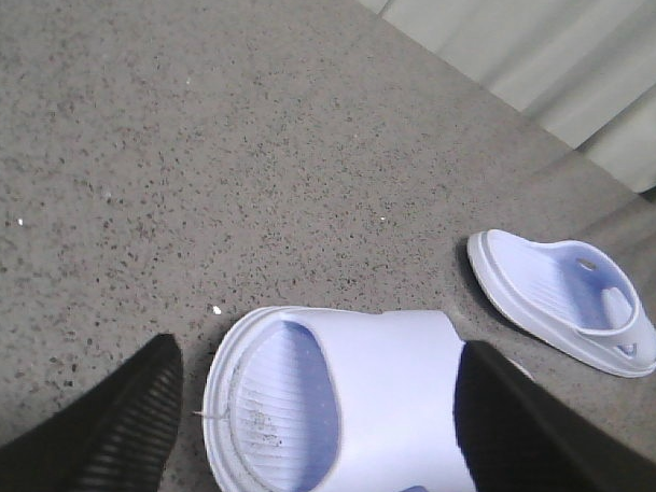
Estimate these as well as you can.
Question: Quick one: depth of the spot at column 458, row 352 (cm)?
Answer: The depth is 27.2 centimeters.

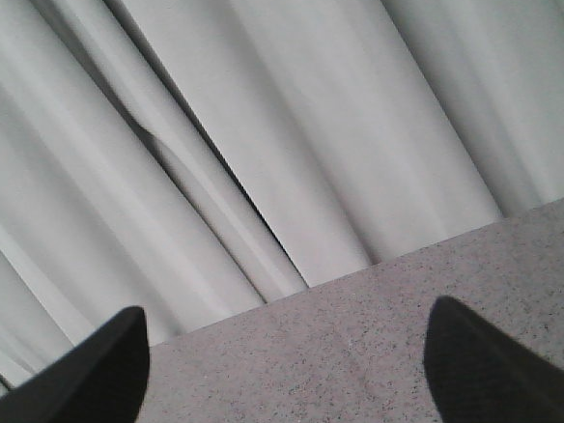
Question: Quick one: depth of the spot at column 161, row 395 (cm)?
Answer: The depth is 62.1 centimeters.

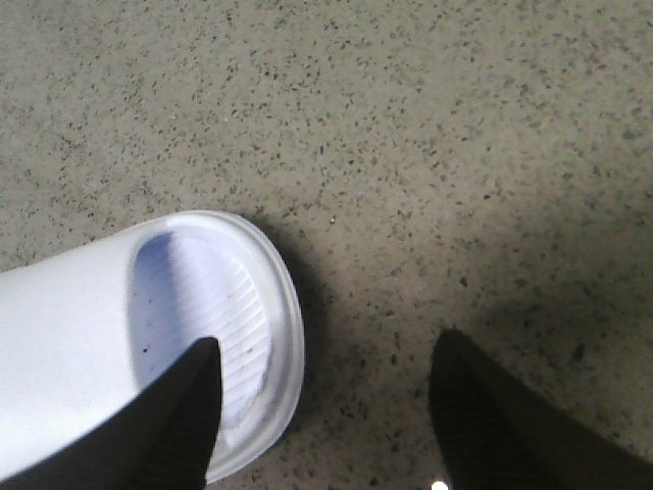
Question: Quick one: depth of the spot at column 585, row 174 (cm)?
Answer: The depth is 15.9 centimeters.

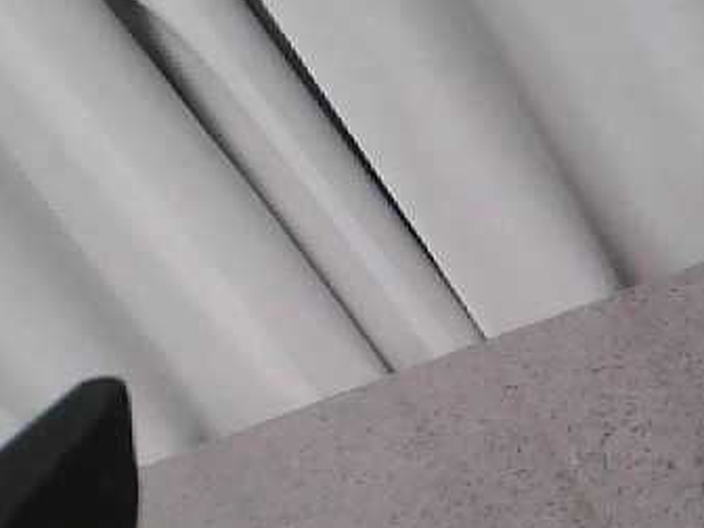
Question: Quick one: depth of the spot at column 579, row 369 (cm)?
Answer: The depth is 56.4 centimeters.

